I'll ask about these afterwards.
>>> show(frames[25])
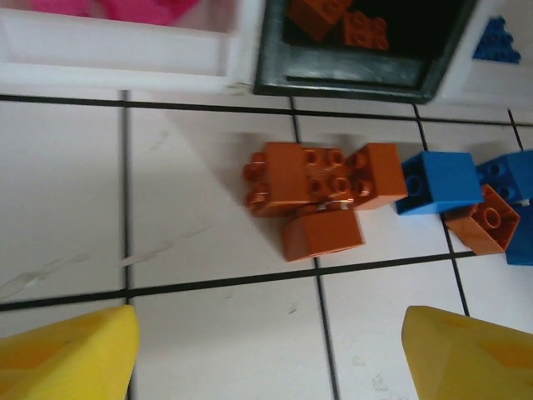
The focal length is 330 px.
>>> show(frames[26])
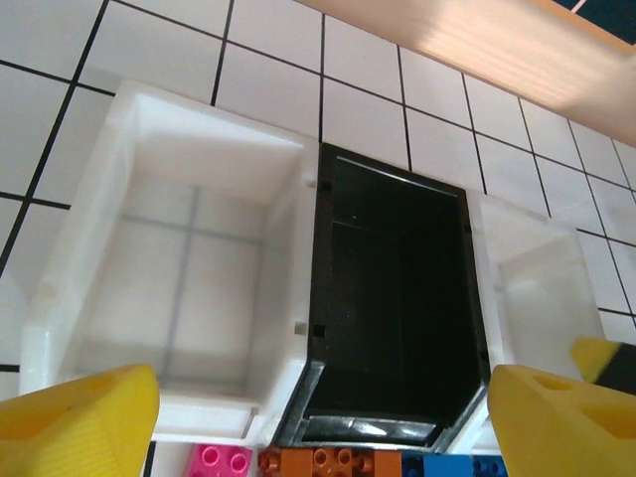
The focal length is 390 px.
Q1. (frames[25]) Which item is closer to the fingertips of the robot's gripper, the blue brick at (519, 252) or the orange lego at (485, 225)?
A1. The orange lego.

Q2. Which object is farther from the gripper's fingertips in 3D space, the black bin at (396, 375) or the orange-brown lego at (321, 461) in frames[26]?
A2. The black bin.

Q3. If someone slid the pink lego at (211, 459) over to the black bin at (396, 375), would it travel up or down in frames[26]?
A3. Up.

